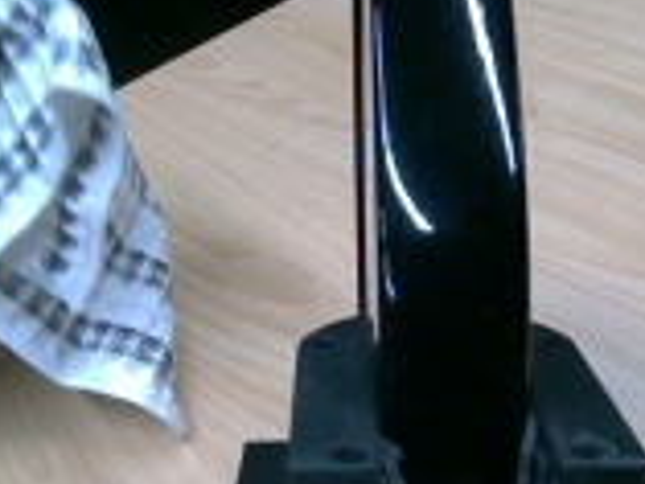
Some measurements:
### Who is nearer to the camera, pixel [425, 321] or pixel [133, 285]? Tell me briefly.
Going with pixel [425, 321].

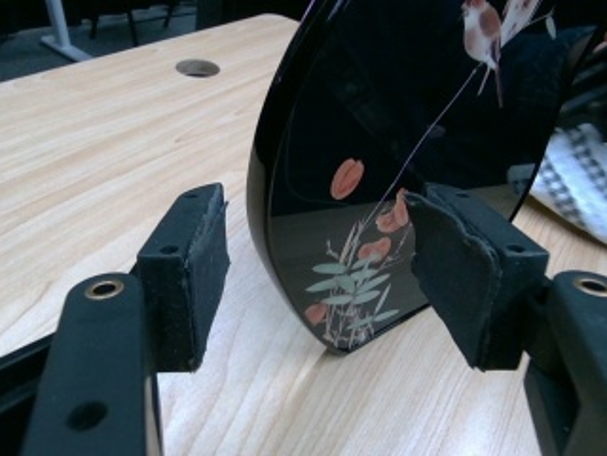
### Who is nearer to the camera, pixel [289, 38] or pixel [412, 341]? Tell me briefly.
Going with pixel [412, 341].

